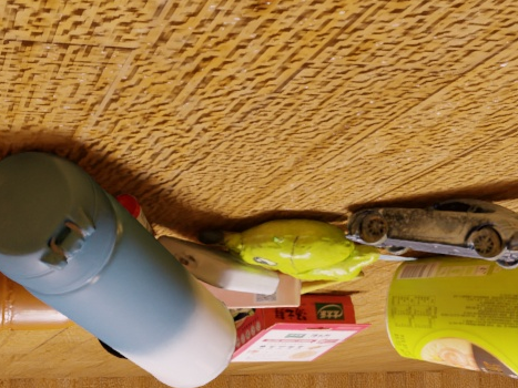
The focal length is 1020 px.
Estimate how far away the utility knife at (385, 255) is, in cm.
72.5
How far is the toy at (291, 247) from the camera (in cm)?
66.3
